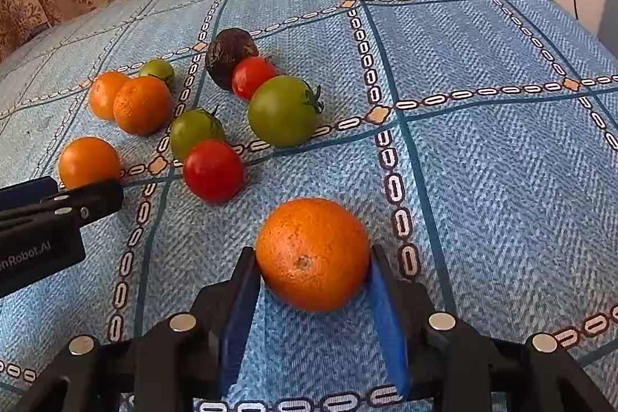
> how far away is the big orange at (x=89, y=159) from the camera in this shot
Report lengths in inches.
6.5 inches.
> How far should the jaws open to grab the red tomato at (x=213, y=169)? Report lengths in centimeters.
2.9 centimeters.
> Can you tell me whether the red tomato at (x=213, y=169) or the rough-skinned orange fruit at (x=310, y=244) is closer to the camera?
The rough-skinned orange fruit.
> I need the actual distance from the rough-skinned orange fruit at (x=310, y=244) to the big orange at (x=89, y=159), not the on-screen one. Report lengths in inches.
5.5 inches.
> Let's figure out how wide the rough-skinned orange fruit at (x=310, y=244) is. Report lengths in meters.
0.038 meters.
